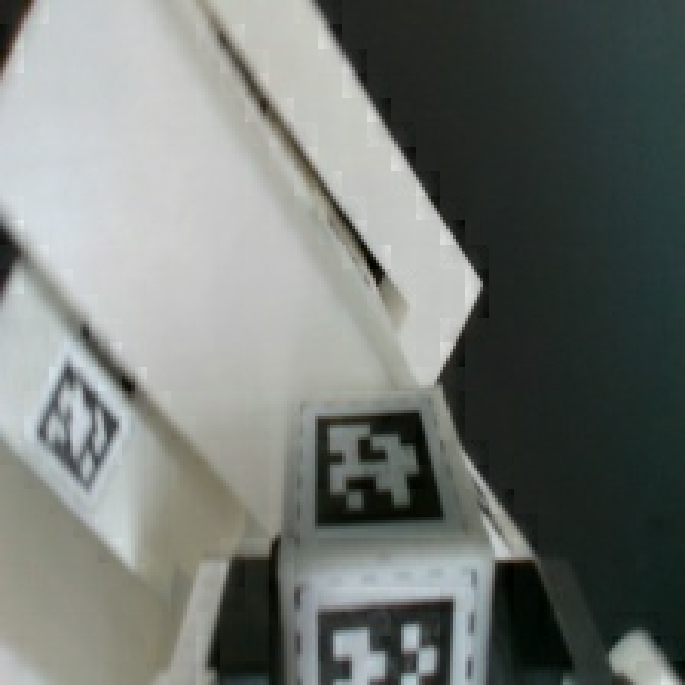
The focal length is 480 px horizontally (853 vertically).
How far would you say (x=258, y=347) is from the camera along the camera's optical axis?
9.2cm

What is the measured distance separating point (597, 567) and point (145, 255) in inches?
9.75

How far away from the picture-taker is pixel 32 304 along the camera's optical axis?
150 millimetres

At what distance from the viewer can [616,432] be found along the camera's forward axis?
0.237m

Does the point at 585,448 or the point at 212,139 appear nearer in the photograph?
the point at 212,139

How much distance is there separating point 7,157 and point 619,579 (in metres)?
0.282

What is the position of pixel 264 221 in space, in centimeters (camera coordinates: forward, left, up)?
(8.7, 1.5, 1.2)

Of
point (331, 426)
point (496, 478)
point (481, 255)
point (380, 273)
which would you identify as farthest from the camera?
point (496, 478)

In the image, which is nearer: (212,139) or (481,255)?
(212,139)

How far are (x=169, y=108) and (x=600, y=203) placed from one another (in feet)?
0.629

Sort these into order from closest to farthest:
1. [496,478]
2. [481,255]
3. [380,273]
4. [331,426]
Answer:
[331,426] < [380,273] < [481,255] < [496,478]

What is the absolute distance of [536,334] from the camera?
21.9 centimetres

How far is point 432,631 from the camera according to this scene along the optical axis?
0.066 metres

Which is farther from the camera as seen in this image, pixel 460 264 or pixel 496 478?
pixel 496 478

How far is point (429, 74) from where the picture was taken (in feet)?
0.618

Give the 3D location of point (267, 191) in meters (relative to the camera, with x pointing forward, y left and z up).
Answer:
(0.086, 0.014, 0.015)

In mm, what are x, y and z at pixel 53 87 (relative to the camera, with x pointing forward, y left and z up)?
(76, 46, 22)

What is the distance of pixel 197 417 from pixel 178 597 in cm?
5.4

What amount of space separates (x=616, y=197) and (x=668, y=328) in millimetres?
51

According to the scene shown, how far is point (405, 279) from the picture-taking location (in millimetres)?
173

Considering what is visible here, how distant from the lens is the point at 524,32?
191mm

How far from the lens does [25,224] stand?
0.080 m

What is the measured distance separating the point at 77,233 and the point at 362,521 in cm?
5.5
